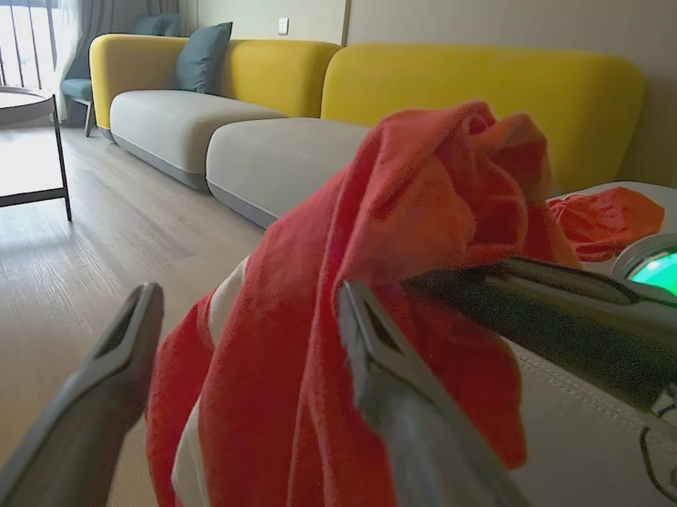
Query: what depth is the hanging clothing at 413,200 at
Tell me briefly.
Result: 12 cm.
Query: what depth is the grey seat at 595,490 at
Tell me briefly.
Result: 45 cm.
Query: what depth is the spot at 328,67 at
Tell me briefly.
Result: 184 cm.
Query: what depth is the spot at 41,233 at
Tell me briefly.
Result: 134 cm.
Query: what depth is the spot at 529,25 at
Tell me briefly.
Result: 150 cm.
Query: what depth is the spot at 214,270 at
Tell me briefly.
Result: 126 cm.
